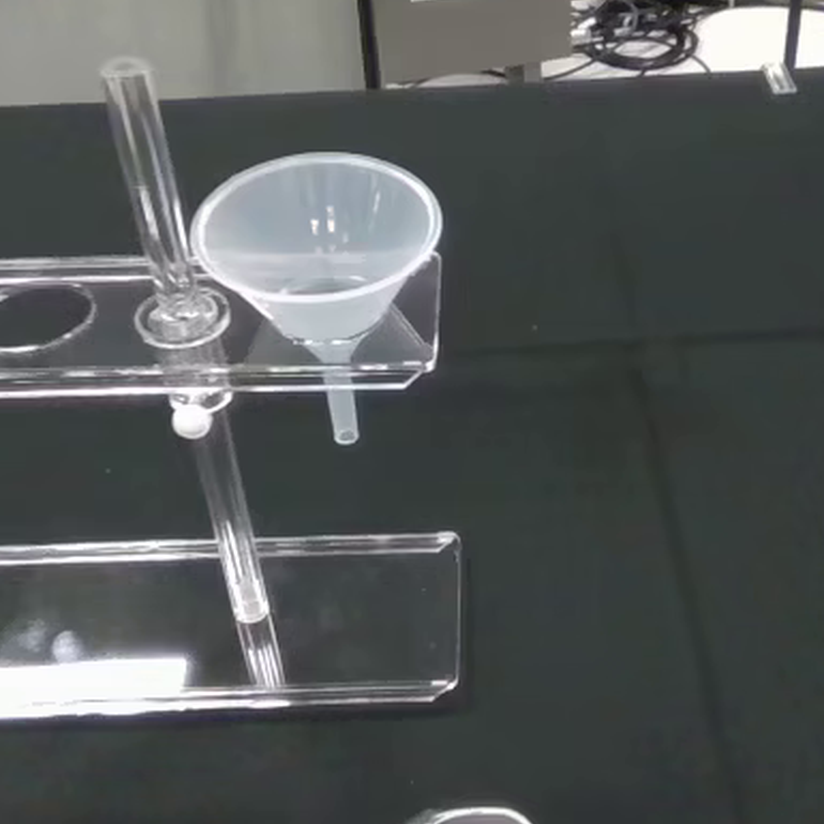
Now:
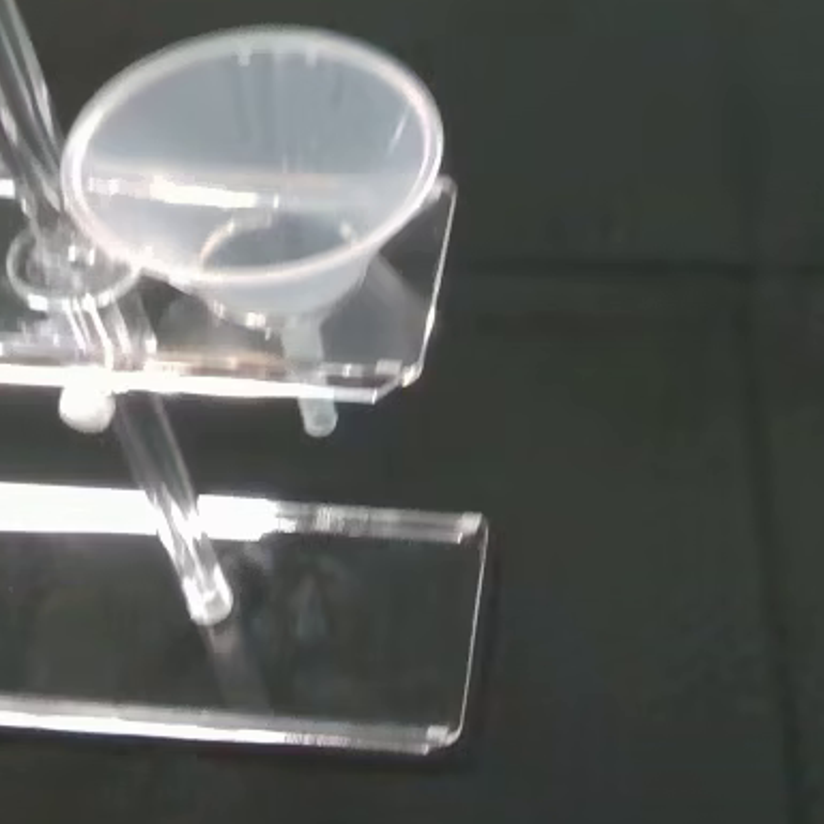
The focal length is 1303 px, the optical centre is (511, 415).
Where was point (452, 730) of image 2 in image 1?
[451, 681]
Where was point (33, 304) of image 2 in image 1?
[154, 344]
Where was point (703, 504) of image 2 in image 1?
[623, 511]
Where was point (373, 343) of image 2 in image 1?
[398, 352]
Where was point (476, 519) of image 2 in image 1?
[450, 535]
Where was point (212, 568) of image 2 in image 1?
[255, 580]
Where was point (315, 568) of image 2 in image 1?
[331, 578]
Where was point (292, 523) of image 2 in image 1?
[305, 550]
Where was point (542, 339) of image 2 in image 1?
[485, 405]
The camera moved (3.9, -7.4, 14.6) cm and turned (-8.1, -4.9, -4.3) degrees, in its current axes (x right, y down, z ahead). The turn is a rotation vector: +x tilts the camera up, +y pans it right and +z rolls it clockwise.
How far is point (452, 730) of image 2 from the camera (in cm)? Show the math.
Same point in image 1: (451, 681)
Lens distortion: small
Without the rotation = (451, 681) rotated by (8.1, 4.9, 4.3) degrees = (550, 492)
Disparity in y = 492 − 730 = -238 px
Pixels from centre = 492 − 415 = 77 px
Depth = (focal length × move down − pixels from centre × move ahead) ÷ disparity = (1303 × (-7.4) − 77 × 14.6) ÷ (-238) = (-9642.2 − 1124.2) ÷ (-238) = -10766.4 ÷ (-238) = 45.2 cm
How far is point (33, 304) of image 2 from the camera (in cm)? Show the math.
Same point in image 1: (154, 344)
Lens distortion: small
Without the rotation = (154, 344) rotated by (8.1, 4.9, 4.3) degrees = (279, 137)
Disparity in x = 279 − 33 = 246 px
Pixels from centre = 279 − 511 = -232 px
Depth = (focal length × move right − pixels from centre × move ahead) ÷ disparity = (1303 × 3.9 − (-232) × 14.6) ÷ 246 = (5081.7 − (-3387.2)) ÷ 246 = 8468.9 ÷ 246 = 34.4 cm
